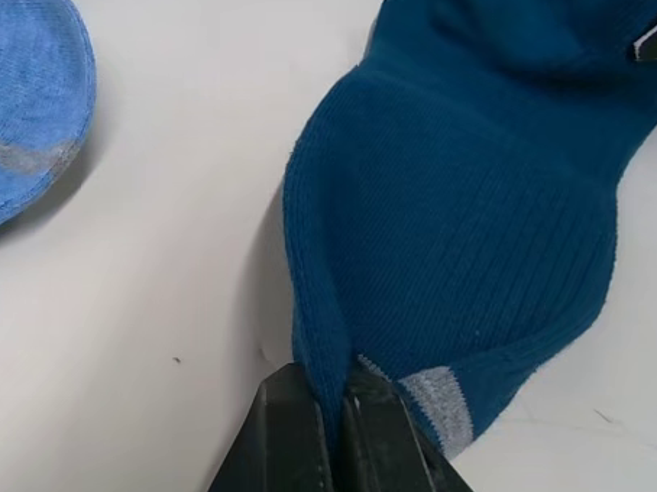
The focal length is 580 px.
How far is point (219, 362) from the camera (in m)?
0.114
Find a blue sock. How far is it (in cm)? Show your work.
Position in the image: (456, 170)
Opposite edges: (302, 133), (614, 255)
Apparent span = √((614 - 302)² + (255 - 133)²) = 335 px
Real span ≈ 7.5 cm
Depth = focal length × real span / apparent span = 580 × 7.5 / 335 = 13.0 cm
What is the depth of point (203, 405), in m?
0.109
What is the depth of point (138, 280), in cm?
12.5
